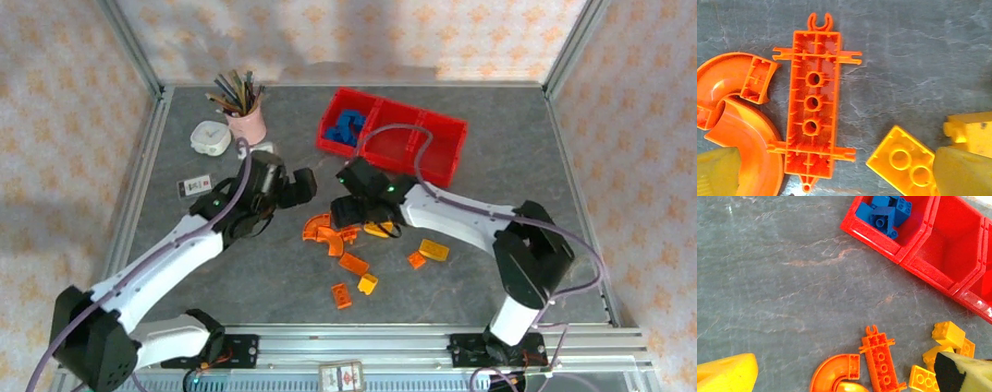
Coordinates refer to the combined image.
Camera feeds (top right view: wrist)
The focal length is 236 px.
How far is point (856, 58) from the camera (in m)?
0.175
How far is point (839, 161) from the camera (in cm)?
17.4
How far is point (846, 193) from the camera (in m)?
0.172
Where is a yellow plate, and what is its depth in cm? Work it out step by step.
Position in the image: (906, 163)
Edges: (901, 193), (933, 153)
Apparent size = sqrt((933 - 901)**2 + (193 - 153)**2) = 51 px
Physical size ~ 3.2 cm
Distance = focal length * physical size / apparent size = 236 * 3.2 / 51 = 14.8 cm
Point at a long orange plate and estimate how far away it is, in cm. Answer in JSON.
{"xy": [813, 108], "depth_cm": 15.8}
